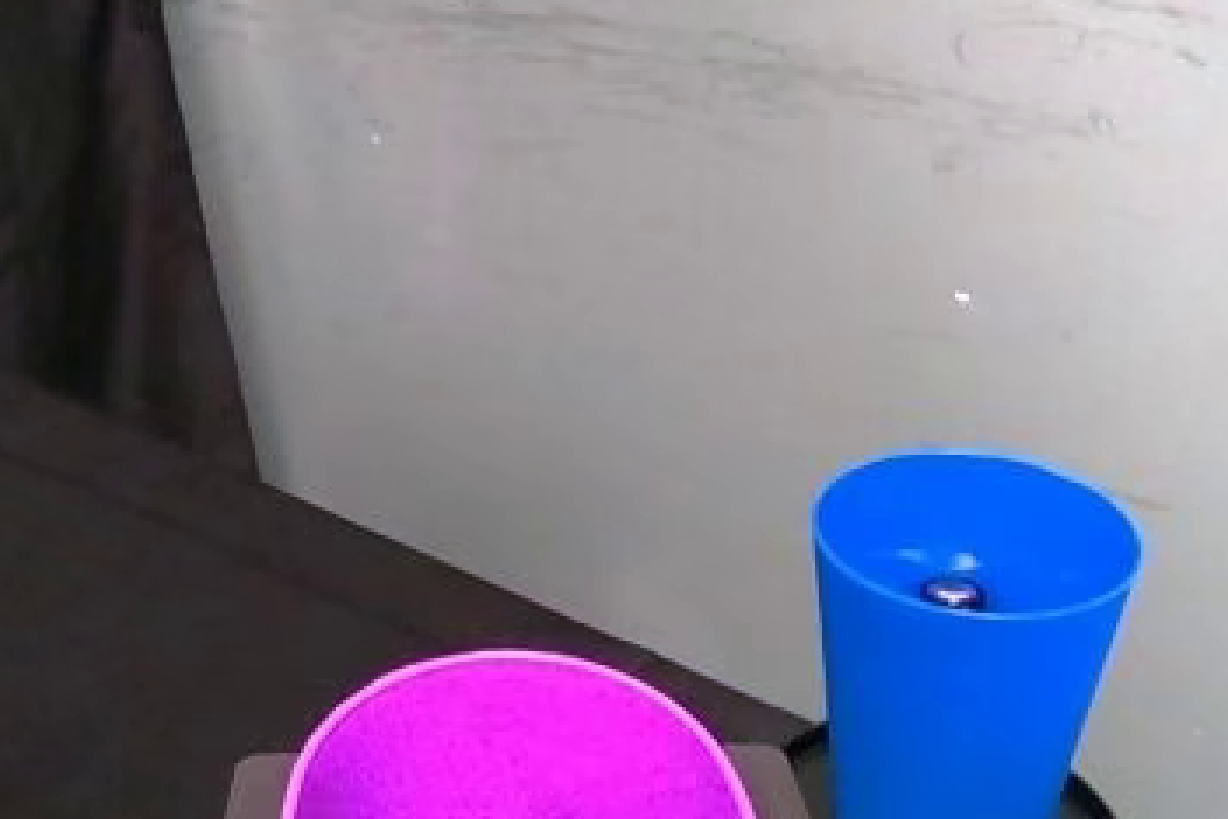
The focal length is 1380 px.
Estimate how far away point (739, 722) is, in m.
0.48
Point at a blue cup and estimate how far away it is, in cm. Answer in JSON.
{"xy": [981, 572], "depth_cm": 30.6}
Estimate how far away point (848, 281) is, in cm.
74.2
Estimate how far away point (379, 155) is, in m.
0.94
